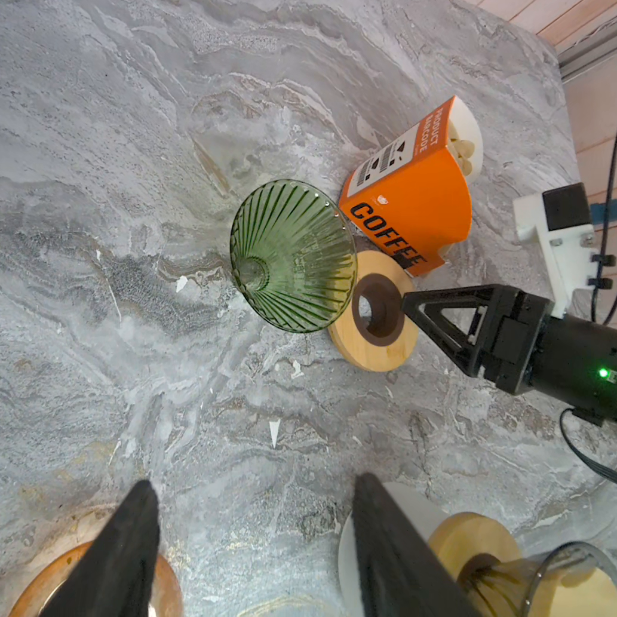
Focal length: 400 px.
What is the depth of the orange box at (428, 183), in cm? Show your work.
True size: about 9.3 cm
Endpoints: (390, 143), (470, 227)
Size in the image = sqrt((470 - 390)^2 + (227 - 143)^2) = 116 px
Distance from the camera = focal length * true size / size in the image = 400 * 9.3 / 116 = 32.1 cm
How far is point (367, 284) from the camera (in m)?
0.355
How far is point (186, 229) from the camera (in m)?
0.318
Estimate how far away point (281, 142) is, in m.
0.373
